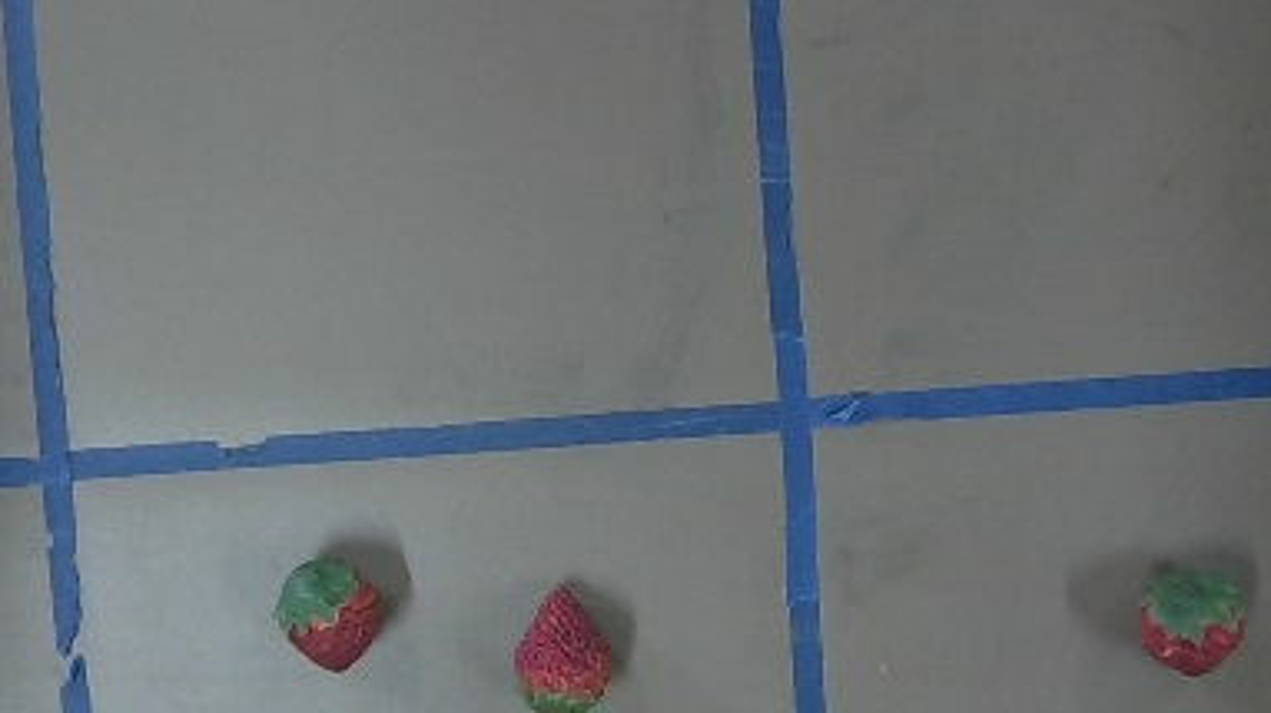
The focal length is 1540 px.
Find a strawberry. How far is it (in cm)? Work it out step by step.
Pixel: (562, 658)
Endpoints: (532, 622), (591, 706)
Apparent span = √((591 - 532)² + (706 - 622)²) = 103 px
True span ≈ 3.2 cm
Distance from the camera = focal length × true span / apparent span = 1540 × 3.2 / 103 = 47.8 cm
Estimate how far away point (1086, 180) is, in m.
0.496
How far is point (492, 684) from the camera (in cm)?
50.9
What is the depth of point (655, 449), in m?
0.504
